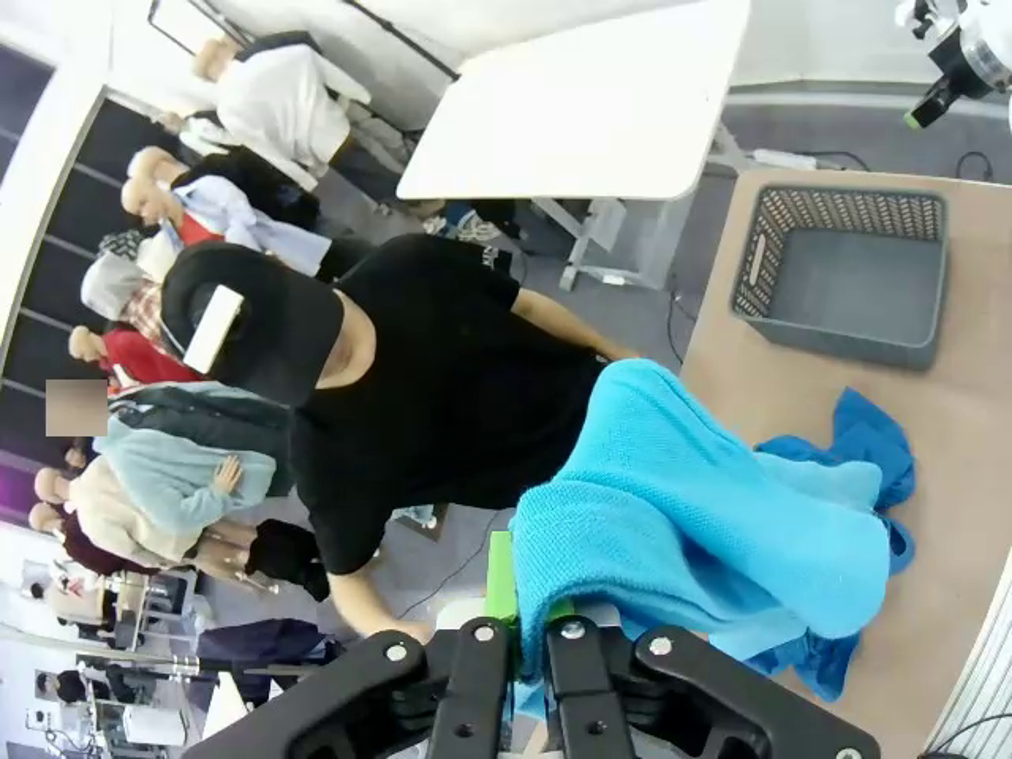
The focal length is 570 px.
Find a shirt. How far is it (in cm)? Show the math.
Location: (465, 411)
Endpoints: (293, 438), (548, 334)
Apparent size = √((548 − 293)² + (438 − 334)²) = 275 px
Actual size ≈ 45.2 cm
Depth = focal length × actual size ÷ apparent size = 570 × 45.2 ÷ 275 = 93.7 cm
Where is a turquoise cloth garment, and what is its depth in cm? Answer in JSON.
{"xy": [163, 470], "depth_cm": 164.0}
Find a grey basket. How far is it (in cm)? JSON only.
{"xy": [842, 275], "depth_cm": 77.4}
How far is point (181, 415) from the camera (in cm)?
175.4
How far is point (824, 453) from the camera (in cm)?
70.1
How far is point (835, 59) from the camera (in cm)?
159.6
